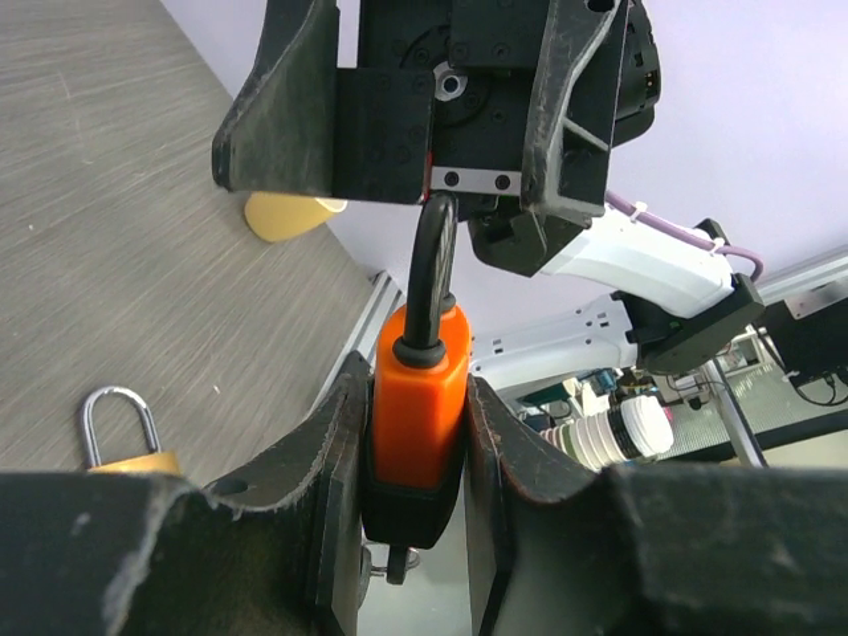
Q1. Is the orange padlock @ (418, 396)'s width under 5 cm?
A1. yes

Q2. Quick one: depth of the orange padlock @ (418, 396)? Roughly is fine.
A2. roughly 0.10 m

